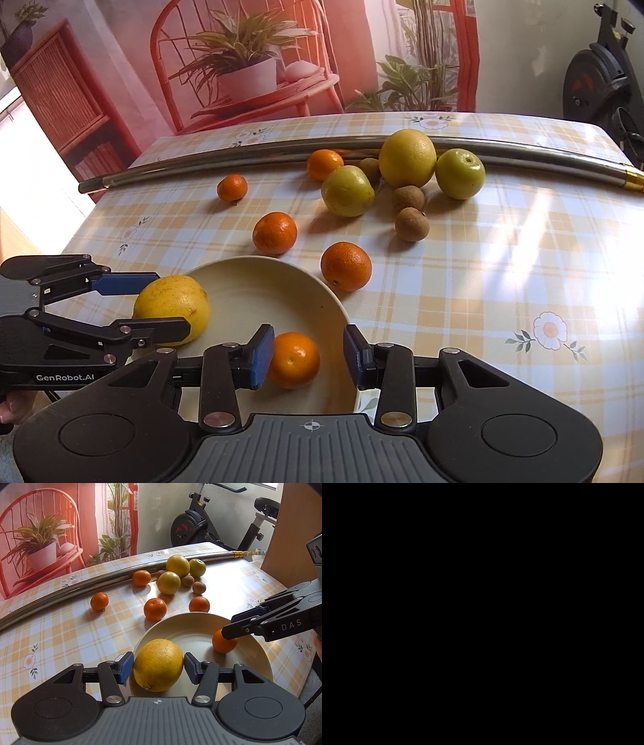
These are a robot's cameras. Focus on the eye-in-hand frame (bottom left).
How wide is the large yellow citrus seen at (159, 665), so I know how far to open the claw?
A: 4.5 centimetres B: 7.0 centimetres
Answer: A
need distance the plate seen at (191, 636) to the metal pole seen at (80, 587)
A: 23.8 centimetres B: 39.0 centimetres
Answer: A
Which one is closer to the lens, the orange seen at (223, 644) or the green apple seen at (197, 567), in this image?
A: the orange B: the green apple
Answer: A
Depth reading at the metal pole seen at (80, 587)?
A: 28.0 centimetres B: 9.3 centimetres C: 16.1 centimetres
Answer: A
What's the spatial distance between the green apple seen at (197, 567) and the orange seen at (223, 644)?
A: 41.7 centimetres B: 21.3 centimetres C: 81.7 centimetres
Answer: B
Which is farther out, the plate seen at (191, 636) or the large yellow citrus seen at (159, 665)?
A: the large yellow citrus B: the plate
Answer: B
